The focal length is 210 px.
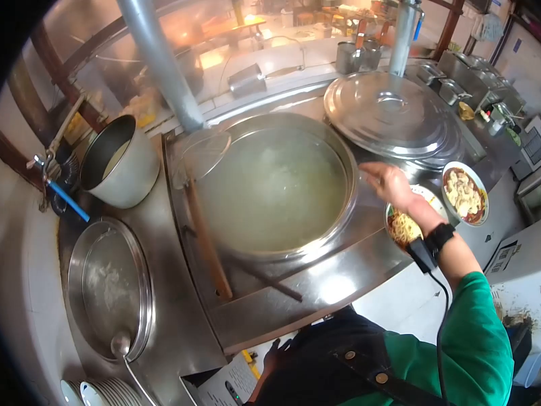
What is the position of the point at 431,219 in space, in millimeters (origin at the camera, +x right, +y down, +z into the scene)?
(280, 27, 284)

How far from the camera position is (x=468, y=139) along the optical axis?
60.7 centimetres

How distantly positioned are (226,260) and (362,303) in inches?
41.00

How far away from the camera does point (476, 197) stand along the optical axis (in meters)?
0.426

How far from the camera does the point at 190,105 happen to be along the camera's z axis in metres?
0.612

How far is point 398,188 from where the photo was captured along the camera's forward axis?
0.332 meters

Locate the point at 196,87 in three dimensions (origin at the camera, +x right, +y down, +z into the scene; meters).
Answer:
(-0.371, -0.557, 0.855)

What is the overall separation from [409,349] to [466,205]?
508 millimetres

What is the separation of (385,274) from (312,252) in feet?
0.723

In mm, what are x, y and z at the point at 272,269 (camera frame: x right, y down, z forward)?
(4, 180, 542)

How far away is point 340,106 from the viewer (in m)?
0.663

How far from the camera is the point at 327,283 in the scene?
47.0 centimetres

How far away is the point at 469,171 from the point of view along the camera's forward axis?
46.3 cm

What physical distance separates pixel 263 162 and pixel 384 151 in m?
0.438

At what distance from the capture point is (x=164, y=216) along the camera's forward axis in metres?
0.586

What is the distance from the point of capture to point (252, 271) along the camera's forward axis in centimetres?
54.2

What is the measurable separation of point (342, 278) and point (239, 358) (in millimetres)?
887

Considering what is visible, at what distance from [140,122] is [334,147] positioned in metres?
0.882
